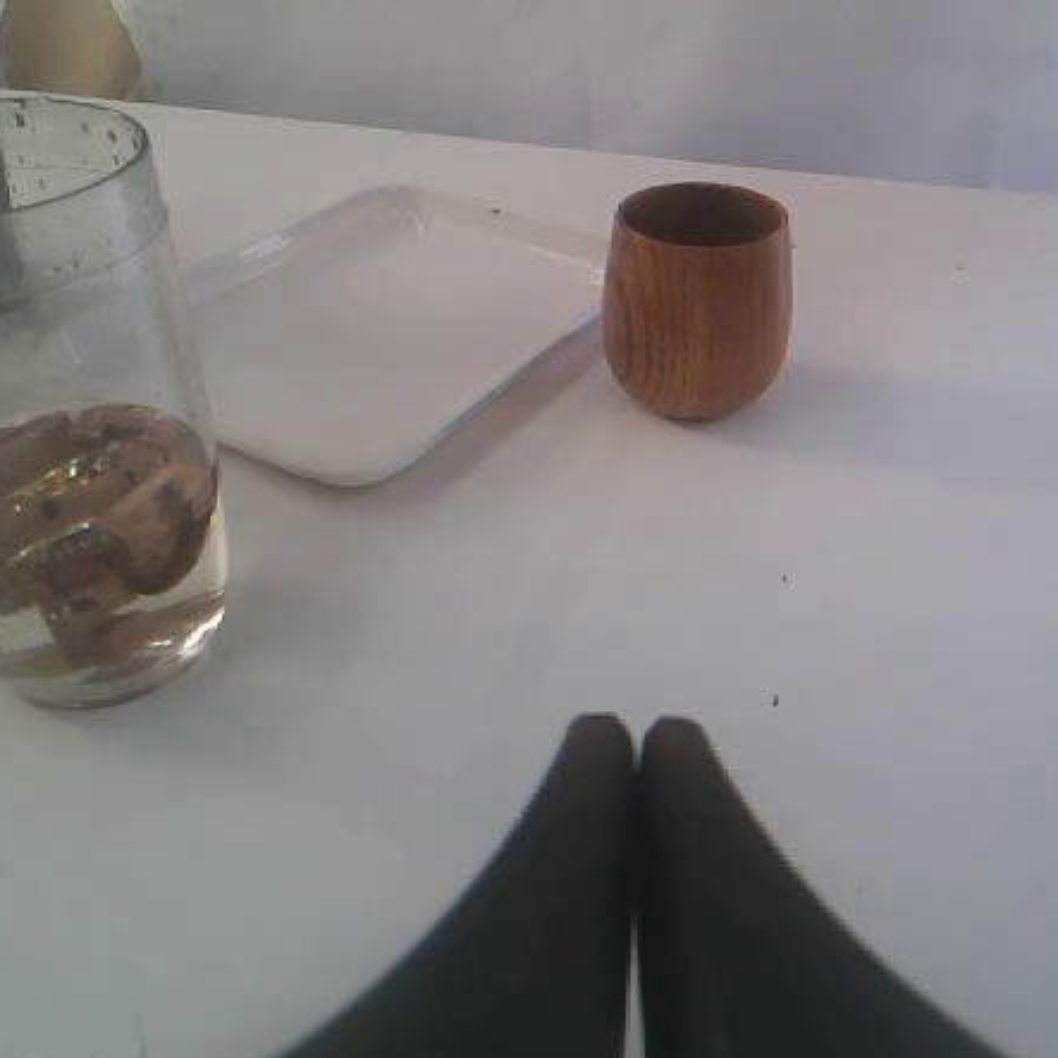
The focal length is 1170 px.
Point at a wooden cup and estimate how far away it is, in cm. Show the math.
Location: (696, 302)
Endpoints: (697, 182), (697, 421)
Size in the image = 421 - 182 = 239 px
Actual size: about 9.7 cm
Distance = focal length * actual size / size in the image = 1170 * 9.7 / 239 = 47.5 cm
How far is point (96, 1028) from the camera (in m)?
0.261
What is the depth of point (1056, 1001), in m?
0.270
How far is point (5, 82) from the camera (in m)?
0.842
